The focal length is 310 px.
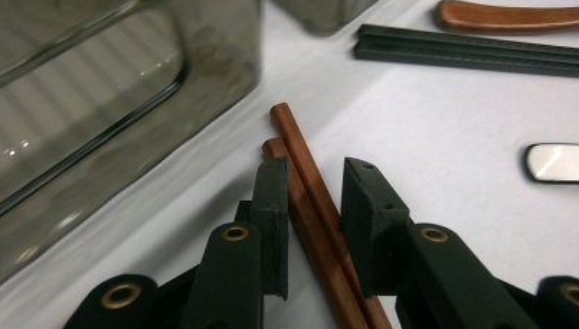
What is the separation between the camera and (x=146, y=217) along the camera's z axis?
0.110m

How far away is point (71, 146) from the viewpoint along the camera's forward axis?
11.6cm

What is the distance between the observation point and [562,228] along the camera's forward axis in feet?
0.395

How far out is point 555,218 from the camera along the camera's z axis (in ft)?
0.399

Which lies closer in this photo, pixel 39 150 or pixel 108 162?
pixel 108 162

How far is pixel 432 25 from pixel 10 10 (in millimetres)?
193

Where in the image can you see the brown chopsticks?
(300, 170)

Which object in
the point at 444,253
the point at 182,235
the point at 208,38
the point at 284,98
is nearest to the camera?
the point at 444,253

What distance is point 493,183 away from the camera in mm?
125

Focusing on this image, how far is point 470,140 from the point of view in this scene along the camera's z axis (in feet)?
0.431

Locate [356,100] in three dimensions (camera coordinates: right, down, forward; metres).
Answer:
(0.029, -0.028, 0.134)

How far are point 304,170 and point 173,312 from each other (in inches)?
2.18

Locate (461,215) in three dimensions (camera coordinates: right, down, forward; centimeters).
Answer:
(6.6, 2.0, 11.9)

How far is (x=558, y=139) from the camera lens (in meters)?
0.135

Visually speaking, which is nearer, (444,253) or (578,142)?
(444,253)

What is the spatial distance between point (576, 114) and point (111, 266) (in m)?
0.200

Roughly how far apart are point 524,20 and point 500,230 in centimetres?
10.6

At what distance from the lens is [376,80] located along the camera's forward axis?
5.47 inches
